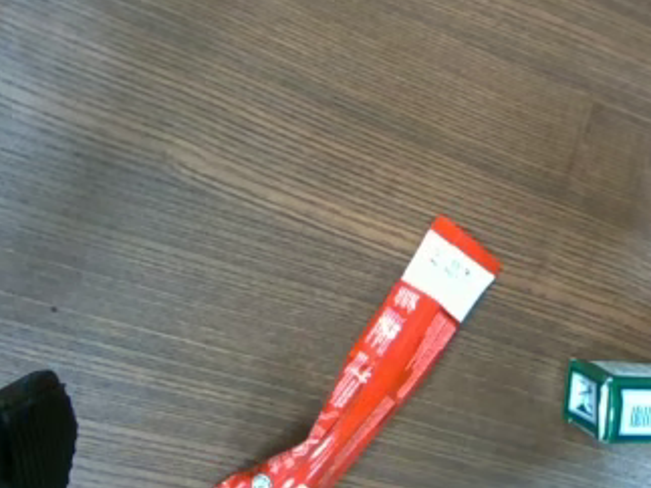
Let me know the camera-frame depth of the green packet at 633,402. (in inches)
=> 10.0 in.
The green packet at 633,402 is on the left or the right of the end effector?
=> The answer is right.
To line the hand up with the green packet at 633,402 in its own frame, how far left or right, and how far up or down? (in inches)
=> It's 3.6 in right and 4.7 in down in the gripper's frame.
